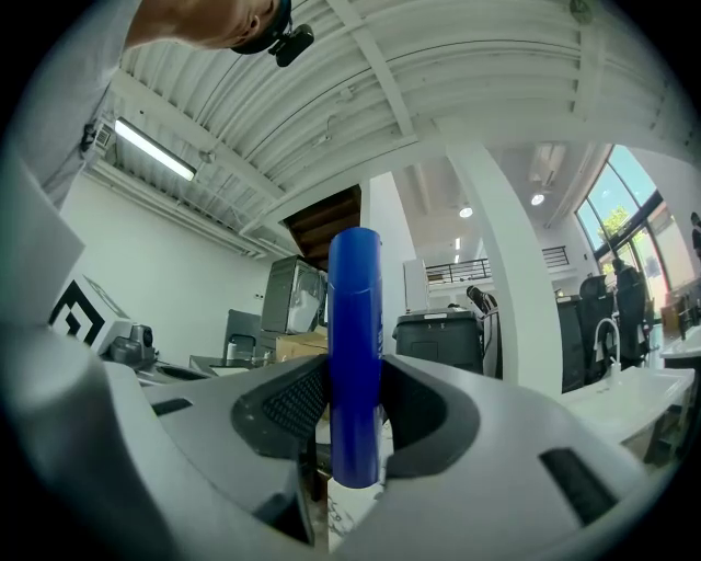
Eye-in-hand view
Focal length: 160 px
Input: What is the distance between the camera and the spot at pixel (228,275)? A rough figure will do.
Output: Approximately 274 centimetres.
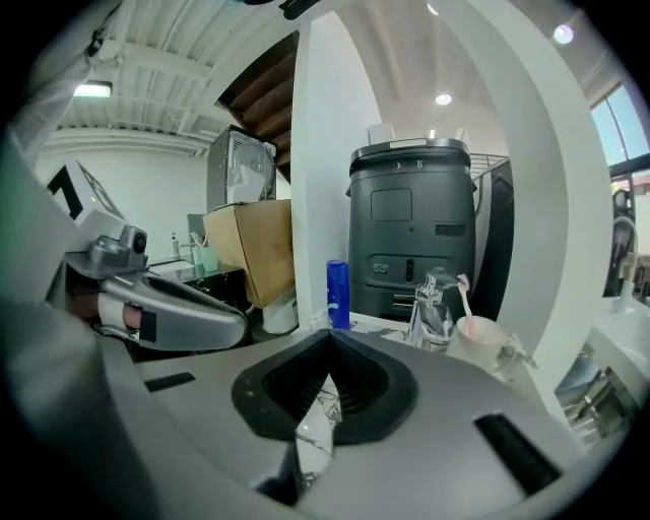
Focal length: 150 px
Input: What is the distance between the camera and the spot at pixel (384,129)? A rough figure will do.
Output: Approximately 136 centimetres.
